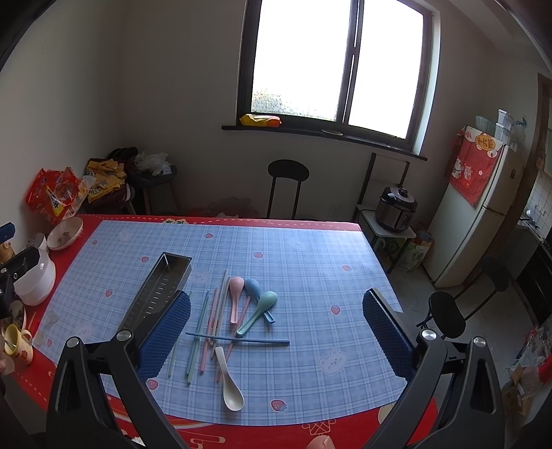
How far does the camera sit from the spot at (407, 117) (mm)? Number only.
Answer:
1300
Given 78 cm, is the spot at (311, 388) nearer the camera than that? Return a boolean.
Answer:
True
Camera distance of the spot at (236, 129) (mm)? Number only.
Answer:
1185
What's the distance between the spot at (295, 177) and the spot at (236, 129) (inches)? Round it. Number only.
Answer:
19
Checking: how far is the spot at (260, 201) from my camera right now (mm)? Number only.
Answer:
1509
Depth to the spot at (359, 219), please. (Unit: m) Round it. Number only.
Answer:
1.60
